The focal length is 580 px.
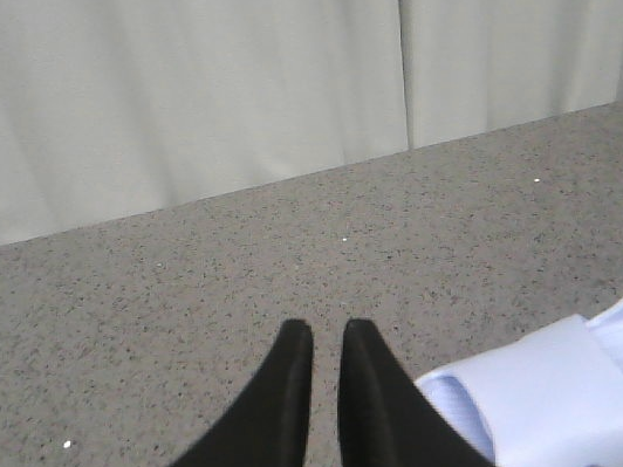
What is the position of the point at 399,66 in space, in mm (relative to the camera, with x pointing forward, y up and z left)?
(543, 161, -85)

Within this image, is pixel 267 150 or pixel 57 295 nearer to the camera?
pixel 57 295

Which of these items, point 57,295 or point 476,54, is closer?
point 57,295

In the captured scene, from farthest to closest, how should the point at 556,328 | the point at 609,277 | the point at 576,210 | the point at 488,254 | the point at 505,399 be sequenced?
the point at 576,210
the point at 488,254
the point at 609,277
the point at 556,328
the point at 505,399

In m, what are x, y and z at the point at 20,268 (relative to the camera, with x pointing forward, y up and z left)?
(0.500, -0.029, 0.244)

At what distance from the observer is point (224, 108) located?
0.526 m

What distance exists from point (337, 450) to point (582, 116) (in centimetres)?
47.5

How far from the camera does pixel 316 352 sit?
0.392 meters

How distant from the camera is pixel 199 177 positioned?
55.9 cm

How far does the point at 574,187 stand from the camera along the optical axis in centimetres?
51.5

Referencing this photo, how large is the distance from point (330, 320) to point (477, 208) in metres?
0.179

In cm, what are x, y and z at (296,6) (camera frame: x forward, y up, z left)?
(48.9, 19.6, 1.3)

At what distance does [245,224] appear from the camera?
0.520 meters

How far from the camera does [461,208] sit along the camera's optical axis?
0.505m

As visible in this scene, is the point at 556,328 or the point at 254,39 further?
the point at 254,39

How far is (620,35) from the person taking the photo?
1.970 feet

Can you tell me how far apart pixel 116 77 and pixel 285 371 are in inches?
17.65

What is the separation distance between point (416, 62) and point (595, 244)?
9.09 inches

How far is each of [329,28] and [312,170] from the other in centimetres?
14.1

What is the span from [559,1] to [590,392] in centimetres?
43.1

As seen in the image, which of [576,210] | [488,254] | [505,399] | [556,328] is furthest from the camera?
[576,210]

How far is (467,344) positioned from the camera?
38.4 cm

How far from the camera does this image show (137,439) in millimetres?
355
